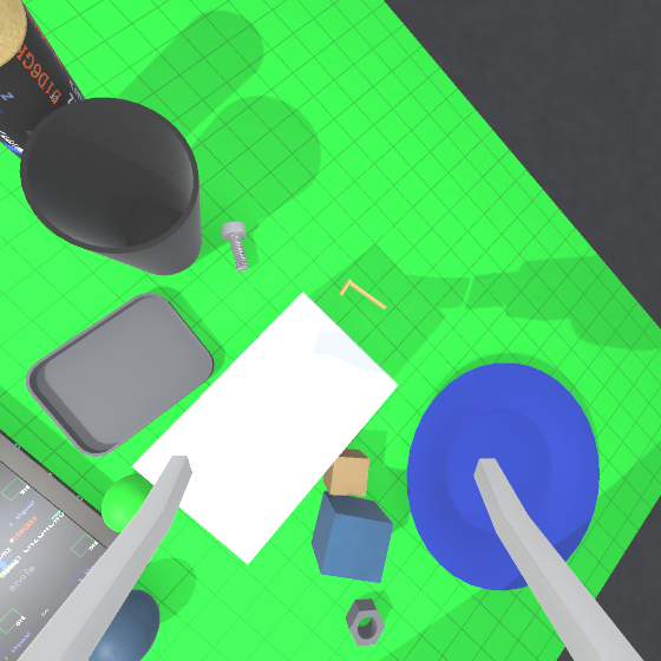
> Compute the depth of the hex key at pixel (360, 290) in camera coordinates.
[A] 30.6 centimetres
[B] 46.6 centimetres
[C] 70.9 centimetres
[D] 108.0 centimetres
[A]
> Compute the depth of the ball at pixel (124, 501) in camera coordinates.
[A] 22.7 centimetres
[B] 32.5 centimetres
[A]
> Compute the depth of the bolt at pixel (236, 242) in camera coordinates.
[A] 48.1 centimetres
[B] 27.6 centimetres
[B]
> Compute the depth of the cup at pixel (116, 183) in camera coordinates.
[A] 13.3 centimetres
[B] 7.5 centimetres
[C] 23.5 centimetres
[C]
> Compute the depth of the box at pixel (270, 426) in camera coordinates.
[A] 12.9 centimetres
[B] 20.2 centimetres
[B]
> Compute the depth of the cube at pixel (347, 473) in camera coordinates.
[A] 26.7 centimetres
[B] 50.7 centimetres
[A]
